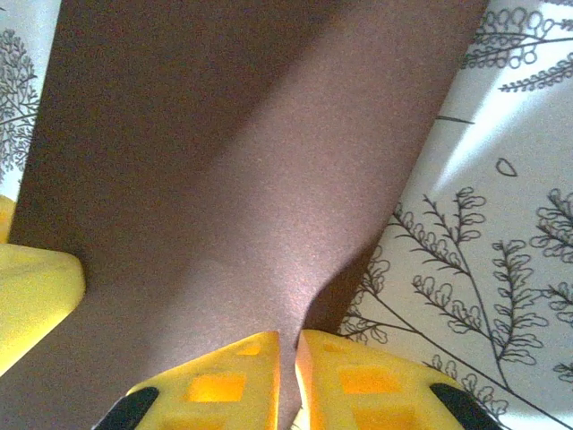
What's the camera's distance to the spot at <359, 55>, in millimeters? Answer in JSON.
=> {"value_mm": 71}
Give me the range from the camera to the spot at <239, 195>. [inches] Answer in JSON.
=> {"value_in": 3.5}
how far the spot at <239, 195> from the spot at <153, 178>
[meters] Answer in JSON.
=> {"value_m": 0.028}
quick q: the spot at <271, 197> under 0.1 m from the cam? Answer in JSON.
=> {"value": true}
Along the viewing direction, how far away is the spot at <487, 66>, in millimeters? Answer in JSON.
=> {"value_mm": 64}
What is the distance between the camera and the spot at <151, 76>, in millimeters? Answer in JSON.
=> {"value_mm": 93}
